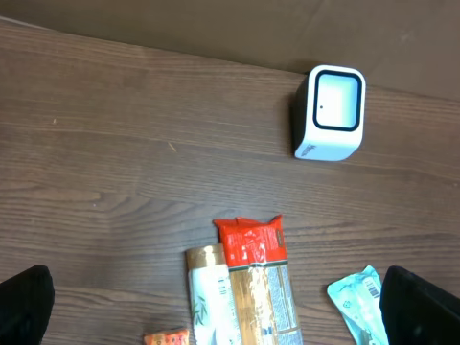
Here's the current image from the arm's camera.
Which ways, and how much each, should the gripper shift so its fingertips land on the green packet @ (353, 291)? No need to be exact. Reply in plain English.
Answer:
20 cm right, 27 cm down and 25 cm forward to reach the green packet @ (353, 291).
